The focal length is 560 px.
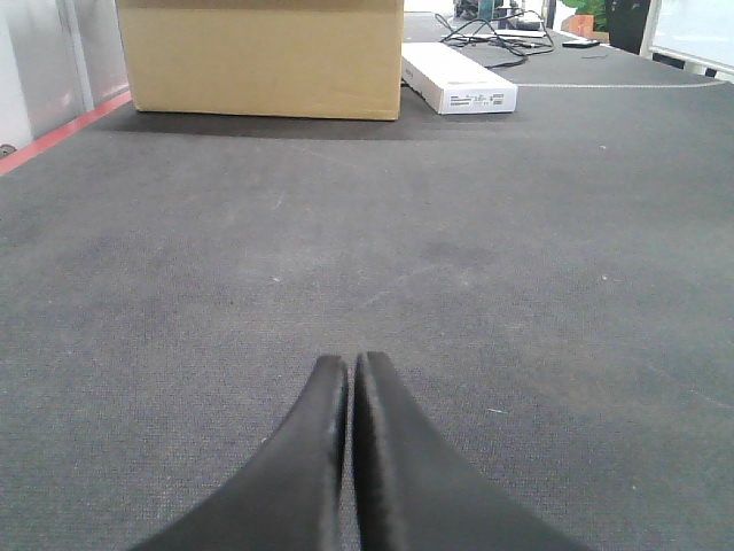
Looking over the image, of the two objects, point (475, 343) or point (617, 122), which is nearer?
point (475, 343)

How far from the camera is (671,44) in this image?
159.3 cm

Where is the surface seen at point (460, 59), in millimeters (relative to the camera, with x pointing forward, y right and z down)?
(1259, 233, -420)

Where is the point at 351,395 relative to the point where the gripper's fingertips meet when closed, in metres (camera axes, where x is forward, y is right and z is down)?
(0.101, -0.002, 0.027)

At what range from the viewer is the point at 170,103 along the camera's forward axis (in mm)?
978

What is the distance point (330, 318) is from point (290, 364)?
0.195 ft

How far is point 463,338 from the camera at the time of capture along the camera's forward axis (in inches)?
16.05

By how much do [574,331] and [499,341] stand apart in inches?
2.30

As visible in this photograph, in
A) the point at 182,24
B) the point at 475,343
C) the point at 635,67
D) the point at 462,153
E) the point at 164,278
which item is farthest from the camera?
the point at 635,67

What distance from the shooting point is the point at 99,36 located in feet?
3.472

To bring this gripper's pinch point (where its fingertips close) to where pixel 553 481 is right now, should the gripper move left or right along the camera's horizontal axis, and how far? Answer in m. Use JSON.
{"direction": "right", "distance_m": 0.102}

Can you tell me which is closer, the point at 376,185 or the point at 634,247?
the point at 634,247

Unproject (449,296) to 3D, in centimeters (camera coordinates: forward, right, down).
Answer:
(45.9, 7.6, 3.8)

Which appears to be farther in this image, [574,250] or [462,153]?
[462,153]

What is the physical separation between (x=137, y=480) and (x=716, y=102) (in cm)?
123.0

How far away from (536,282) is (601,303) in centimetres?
5.3

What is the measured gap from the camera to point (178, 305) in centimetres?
44.1

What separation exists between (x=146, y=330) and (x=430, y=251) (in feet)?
0.845

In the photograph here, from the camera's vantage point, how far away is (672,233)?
1.882 feet

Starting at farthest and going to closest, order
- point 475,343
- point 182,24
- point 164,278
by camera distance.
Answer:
point 182,24 > point 164,278 > point 475,343

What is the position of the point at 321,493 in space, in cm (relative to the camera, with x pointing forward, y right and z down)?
(7.0, -0.4, 3.0)

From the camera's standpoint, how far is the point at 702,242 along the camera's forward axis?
0.555 meters

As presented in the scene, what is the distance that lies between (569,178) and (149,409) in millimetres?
578

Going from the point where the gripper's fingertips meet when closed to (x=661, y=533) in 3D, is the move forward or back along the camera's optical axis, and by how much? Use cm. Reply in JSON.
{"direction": "forward", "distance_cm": 15.1}

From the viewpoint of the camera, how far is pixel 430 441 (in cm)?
8.5

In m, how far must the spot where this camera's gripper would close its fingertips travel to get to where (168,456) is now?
0.228

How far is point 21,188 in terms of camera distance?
661 mm
